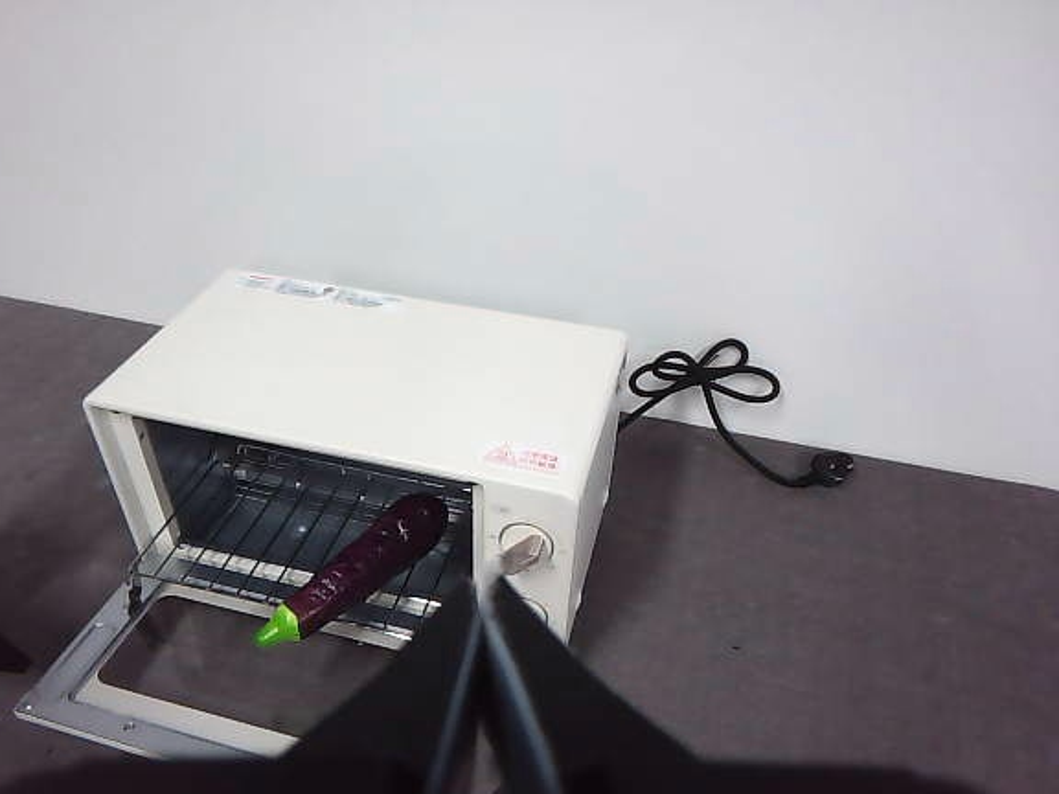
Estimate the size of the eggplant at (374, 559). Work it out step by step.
Real span ≈ 15.4 cm
Endpoints: (280, 642), (442, 500)
Span in the image = √((442 - 280)² + (642 - 500)²) = 215 px
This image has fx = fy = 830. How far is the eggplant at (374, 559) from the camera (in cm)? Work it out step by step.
Distance = focal length × real span / span in the image = 830 × 15.4 / 215 = 59.5 cm
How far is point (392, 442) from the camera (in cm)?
55.4
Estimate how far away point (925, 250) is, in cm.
73.7
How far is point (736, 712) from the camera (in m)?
0.633
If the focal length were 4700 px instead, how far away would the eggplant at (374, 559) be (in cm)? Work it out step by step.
Distance = focal length × real span / span in the image = 4700 × 15.4 / 215 = 336.7 cm
